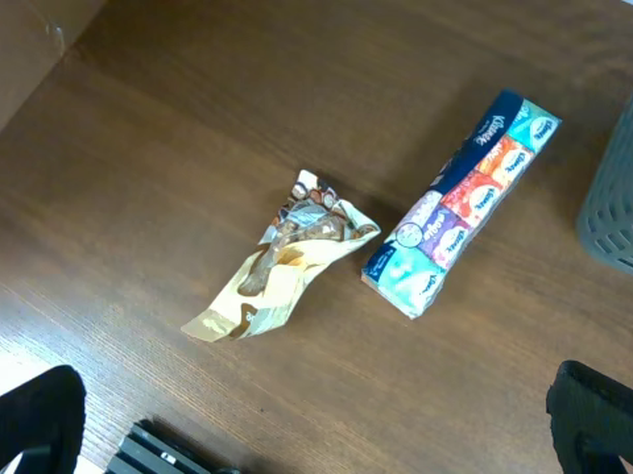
What's the depth to the crumpled gold snack wrapper at 282,257? Give it in mm.
437 mm
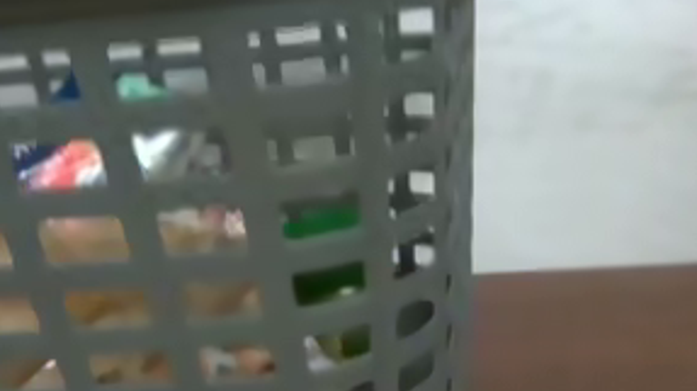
What's the depth to pixel 372,112? Give it in mm.
225 mm
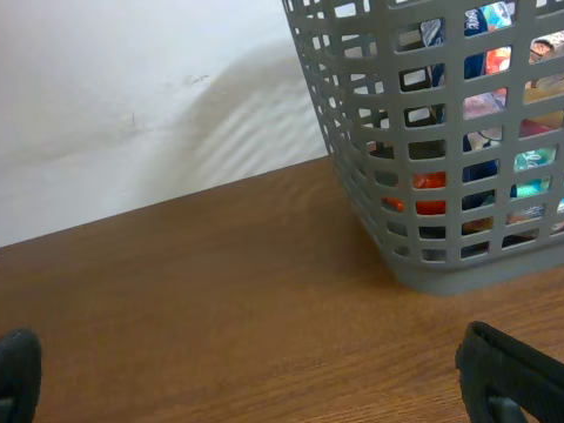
What's the depth to the pale wall at 92,106? Give it in mm.
535 mm
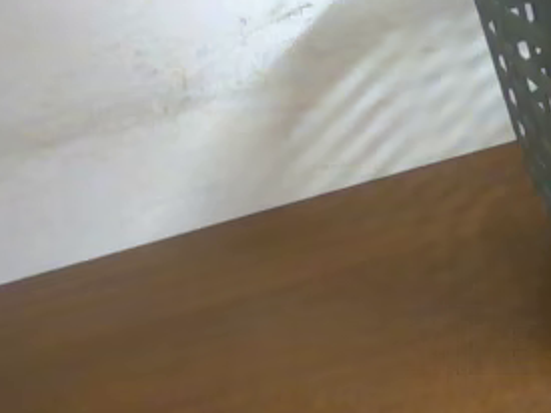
What's the depth to the white wall at 69,57? Give it in mm.
596 mm
